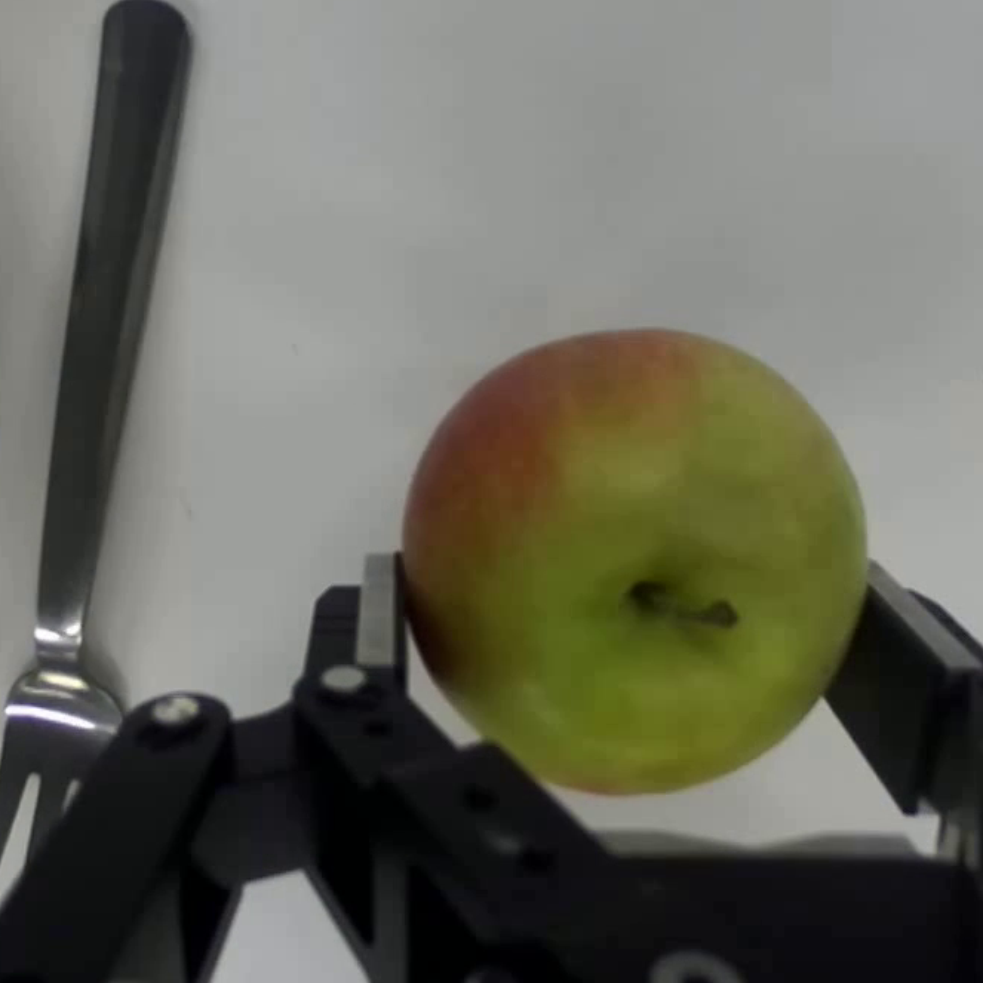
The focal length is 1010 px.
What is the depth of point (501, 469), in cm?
14.0
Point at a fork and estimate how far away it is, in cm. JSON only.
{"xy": [63, 706], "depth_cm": 21.3}
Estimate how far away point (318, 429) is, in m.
0.20
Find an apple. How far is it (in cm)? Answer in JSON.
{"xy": [636, 506], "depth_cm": 13.2}
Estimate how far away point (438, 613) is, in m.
0.15
